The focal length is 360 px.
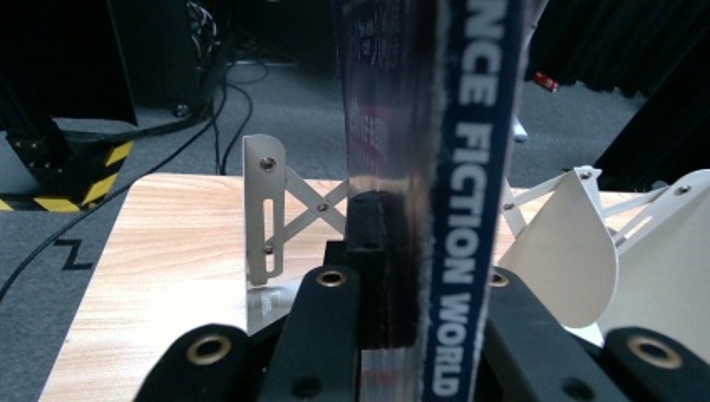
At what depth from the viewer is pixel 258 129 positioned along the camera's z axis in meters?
1.420

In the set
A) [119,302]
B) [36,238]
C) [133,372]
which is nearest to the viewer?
[133,372]

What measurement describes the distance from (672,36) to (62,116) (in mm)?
2999

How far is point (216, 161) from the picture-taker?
1268 millimetres

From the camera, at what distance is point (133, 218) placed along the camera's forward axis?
1.156 ft

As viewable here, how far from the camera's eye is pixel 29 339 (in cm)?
80.8

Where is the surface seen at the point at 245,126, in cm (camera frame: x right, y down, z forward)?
(-42.5, -29.3, 142.2)

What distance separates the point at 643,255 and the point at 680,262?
0.031m

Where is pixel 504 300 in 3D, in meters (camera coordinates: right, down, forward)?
(0.030, 0.019, 0.071)

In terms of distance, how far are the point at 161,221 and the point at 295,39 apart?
1.533 m

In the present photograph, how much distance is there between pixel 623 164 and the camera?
1.358 metres

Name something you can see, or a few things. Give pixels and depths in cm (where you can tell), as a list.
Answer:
- magazine (468,168): 4.1 cm
- rack (267,208)

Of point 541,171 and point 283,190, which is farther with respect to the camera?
point 541,171

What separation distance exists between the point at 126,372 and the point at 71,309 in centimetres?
79.8

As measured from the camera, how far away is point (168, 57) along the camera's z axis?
1250mm

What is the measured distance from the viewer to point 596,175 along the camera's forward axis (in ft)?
0.895

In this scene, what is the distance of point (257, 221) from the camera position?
258 mm

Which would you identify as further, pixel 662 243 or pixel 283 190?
pixel 662 243
